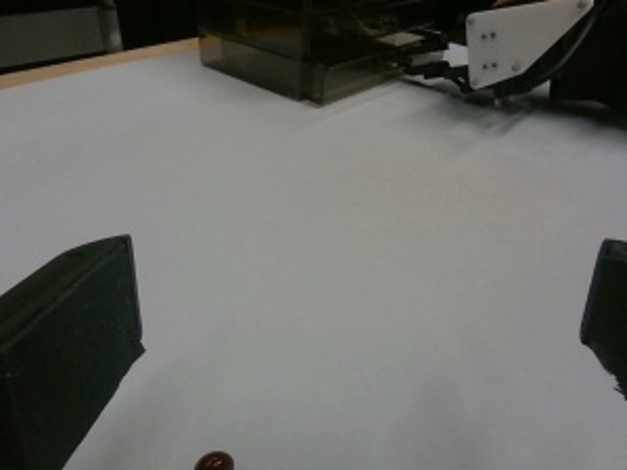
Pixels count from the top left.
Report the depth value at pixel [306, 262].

about 22.3cm

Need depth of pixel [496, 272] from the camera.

about 22.7cm

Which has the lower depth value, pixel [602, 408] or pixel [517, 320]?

pixel [602, 408]

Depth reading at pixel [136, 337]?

about 8.5cm

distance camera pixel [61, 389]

about 6.5cm

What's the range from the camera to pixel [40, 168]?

about 27.7cm

